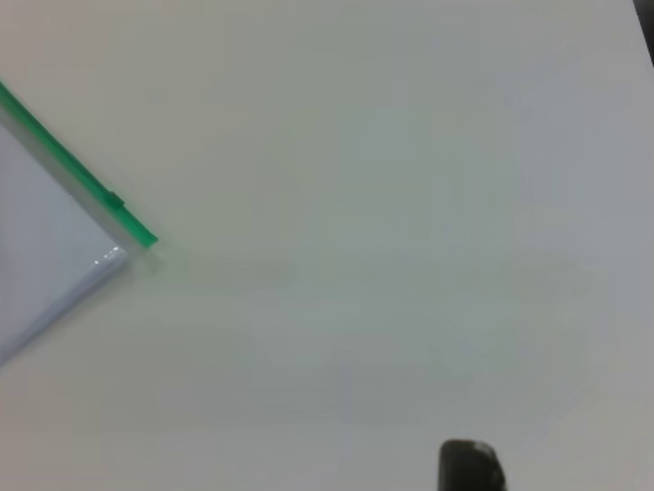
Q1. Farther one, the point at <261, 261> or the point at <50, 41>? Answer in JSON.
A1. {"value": "point at <50, 41>"}

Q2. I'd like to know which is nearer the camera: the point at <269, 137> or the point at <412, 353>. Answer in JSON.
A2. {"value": "point at <412, 353>"}

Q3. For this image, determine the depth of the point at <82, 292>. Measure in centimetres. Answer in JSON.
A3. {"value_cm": 52.4}

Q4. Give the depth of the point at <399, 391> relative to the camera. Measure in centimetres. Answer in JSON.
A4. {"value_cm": 49.1}

